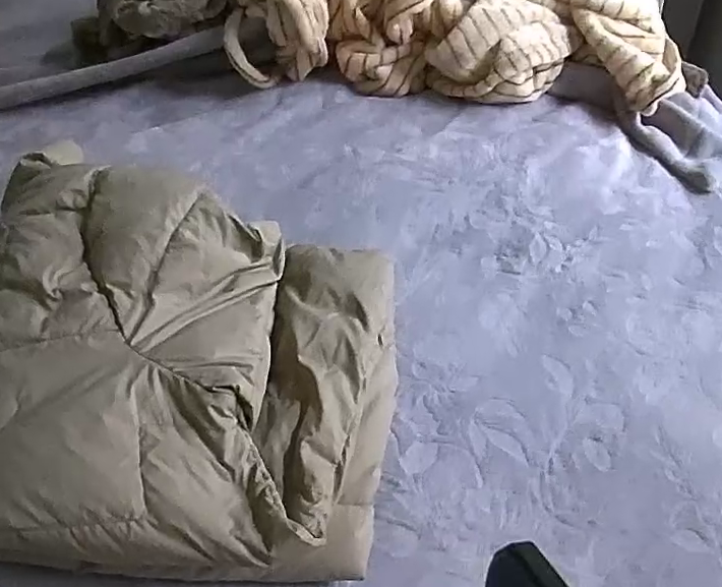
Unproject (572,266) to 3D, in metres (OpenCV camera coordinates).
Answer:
(0.184, -0.026, 0.517)

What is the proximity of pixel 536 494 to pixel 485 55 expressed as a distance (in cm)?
45.8

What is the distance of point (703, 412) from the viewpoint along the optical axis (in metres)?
0.426

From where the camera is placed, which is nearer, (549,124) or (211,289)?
(211,289)

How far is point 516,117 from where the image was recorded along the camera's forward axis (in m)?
0.657

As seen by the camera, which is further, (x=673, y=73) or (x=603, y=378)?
(x=673, y=73)

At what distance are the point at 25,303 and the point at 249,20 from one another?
0.430 meters

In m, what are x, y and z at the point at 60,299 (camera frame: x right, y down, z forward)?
(-0.187, 0.001, 0.357)

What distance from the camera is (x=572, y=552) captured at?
0.360 m

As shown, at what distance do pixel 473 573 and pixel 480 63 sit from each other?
512mm

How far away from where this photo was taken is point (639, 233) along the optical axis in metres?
0.543

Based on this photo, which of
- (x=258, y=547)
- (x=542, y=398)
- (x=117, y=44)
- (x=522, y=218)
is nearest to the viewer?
(x=258, y=547)

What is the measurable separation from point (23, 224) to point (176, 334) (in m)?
0.158

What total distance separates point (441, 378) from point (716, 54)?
128.1cm

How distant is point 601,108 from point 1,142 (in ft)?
2.326

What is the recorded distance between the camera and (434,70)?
0.704 m

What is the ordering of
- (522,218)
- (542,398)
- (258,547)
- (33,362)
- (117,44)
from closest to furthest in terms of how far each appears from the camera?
(258,547) < (33,362) < (542,398) < (522,218) < (117,44)

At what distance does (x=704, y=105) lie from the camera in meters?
0.656

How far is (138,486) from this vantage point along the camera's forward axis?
279 millimetres

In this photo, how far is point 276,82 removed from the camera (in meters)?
0.708

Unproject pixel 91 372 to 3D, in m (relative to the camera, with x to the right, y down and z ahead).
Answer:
(-0.150, 0.043, 0.321)

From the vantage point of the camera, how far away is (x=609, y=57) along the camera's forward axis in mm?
630

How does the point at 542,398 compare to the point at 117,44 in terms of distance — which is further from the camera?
the point at 117,44
